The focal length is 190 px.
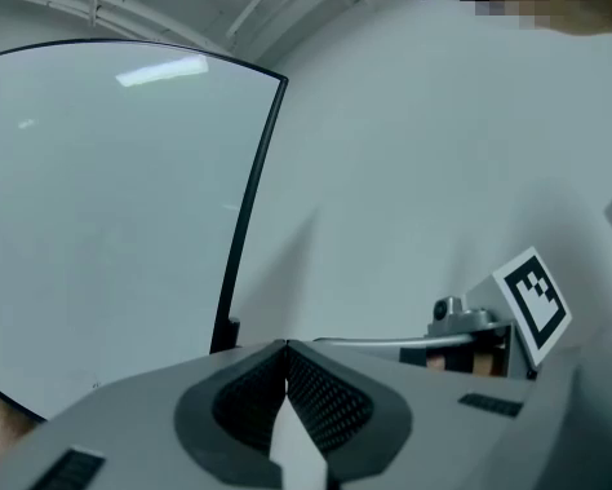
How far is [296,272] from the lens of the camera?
0.71m

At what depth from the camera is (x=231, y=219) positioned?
1.118ft

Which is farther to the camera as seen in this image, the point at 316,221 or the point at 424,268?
the point at 316,221

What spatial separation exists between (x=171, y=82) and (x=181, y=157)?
0.721 feet

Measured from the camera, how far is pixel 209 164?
0.34 m

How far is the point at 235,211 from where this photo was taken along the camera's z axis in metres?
0.34

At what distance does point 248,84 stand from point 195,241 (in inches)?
15.70

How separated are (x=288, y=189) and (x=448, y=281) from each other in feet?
2.37

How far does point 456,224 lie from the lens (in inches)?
16.46

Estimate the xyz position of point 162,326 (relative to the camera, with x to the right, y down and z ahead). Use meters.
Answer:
(-0.253, 0.149, 0.278)

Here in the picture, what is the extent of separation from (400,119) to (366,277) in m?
0.55

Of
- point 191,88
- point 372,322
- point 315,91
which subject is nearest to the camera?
point 191,88

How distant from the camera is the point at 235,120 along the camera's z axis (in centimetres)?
36.4

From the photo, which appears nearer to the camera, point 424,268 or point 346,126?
point 424,268

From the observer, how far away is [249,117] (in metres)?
0.38

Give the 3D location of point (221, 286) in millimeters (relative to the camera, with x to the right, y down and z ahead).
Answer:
(-145, 73, 314)

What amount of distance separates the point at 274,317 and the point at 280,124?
1.17 metres

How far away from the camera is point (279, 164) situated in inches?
40.19

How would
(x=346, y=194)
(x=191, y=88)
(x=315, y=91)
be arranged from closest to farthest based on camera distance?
(x=191, y=88) → (x=346, y=194) → (x=315, y=91)

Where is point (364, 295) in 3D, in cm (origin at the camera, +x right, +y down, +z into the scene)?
(16.4, 13.9, 52.9)

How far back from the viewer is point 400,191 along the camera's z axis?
1.753ft

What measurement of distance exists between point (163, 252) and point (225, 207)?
0.14 metres

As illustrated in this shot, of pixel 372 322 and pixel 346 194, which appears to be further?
pixel 346 194
